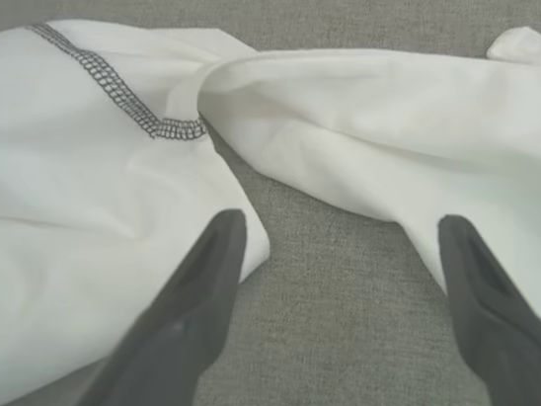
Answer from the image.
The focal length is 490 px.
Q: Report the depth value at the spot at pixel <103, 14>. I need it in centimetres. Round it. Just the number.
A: 25
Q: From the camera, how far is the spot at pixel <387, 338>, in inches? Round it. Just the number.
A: 6
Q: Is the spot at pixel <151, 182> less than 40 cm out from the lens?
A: yes
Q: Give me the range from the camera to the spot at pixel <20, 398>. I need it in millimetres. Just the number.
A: 181
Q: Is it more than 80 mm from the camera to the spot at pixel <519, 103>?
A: yes
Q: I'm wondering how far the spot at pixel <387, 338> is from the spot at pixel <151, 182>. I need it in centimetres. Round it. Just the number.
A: 10
